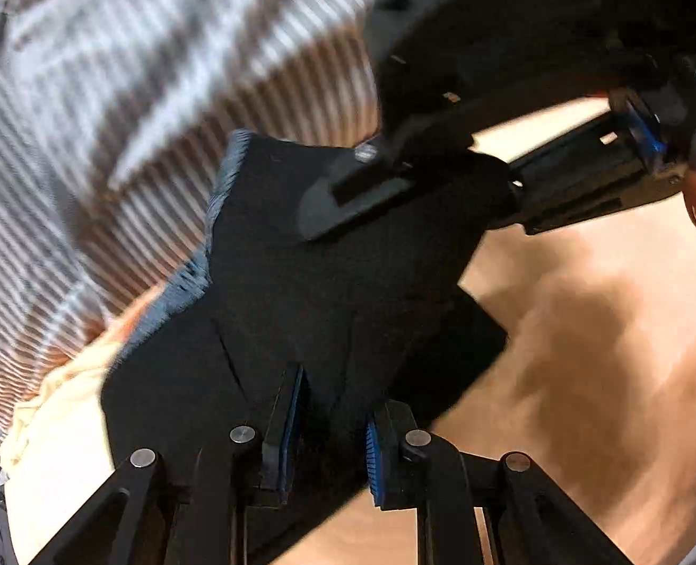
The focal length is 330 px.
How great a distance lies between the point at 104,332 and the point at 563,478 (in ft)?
1.307

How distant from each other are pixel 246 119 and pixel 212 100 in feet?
0.103

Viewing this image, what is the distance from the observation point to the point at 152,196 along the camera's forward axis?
0.718 feet

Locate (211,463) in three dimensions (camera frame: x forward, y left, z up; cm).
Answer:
(6.5, 3.2, -4.4)

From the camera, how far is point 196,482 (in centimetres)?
5.8

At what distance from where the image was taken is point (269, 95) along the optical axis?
0.707 feet

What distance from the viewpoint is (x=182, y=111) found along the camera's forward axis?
0.191 meters

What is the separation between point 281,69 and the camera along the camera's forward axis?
0.675ft

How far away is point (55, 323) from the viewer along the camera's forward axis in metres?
0.226

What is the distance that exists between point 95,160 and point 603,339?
386 mm

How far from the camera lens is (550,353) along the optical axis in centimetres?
17.5

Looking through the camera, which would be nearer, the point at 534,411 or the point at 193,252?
the point at 534,411

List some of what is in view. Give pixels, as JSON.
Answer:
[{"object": "black pants", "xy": [330, 299]}, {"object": "striped grey bedding", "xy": [91, 113]}]

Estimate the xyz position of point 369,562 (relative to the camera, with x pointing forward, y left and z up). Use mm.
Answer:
(143, -16, -169)

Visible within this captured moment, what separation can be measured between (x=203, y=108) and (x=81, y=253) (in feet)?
0.528

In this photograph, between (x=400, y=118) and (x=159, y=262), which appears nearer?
(x=400, y=118)

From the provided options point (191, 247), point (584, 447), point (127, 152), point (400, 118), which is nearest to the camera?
point (400, 118)

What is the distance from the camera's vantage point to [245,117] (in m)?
0.217
